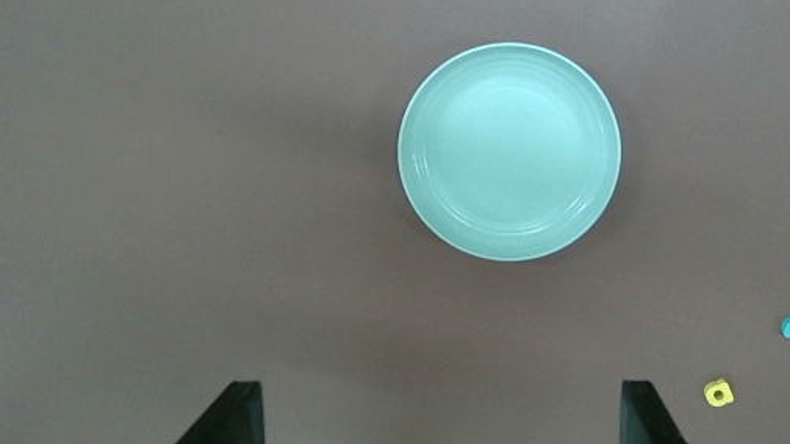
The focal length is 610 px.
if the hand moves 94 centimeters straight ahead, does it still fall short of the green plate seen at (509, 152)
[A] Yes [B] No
B

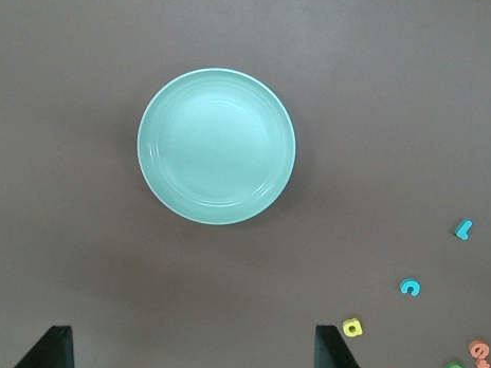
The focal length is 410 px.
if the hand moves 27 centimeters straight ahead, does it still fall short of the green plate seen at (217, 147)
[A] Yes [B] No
A

